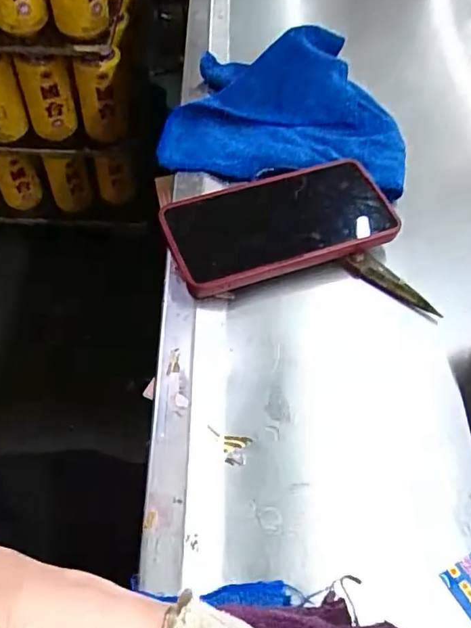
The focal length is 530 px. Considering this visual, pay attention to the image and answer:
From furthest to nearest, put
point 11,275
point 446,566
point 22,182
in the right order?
point 11,275 > point 22,182 > point 446,566

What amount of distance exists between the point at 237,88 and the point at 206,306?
229 millimetres

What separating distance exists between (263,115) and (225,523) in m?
0.356

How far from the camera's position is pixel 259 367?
349mm

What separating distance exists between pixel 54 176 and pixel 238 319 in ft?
2.885

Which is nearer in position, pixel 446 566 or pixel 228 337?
pixel 446 566

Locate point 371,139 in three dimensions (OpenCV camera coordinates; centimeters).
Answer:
(11.9, -15.3, 48.7)

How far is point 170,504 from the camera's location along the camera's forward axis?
0.933 feet

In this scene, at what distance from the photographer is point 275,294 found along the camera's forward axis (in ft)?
1.284

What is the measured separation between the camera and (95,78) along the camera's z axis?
943 millimetres

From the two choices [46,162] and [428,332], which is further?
[46,162]

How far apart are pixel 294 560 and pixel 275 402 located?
9.5cm

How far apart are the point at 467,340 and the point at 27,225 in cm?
109.3

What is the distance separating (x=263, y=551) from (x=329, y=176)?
285mm

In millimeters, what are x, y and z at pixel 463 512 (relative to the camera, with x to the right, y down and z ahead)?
(133, 116, 307)

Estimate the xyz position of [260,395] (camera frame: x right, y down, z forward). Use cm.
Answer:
(1.6, 5.3, 33.7)

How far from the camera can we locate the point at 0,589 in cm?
16.0

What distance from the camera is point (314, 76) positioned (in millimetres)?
502

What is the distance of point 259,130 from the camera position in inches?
18.89

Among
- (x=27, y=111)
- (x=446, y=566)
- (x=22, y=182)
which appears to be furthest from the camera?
(x=22, y=182)

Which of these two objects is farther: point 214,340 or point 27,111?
point 27,111

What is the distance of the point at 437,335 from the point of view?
0.378 meters

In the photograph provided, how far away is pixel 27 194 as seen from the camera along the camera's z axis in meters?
1.165
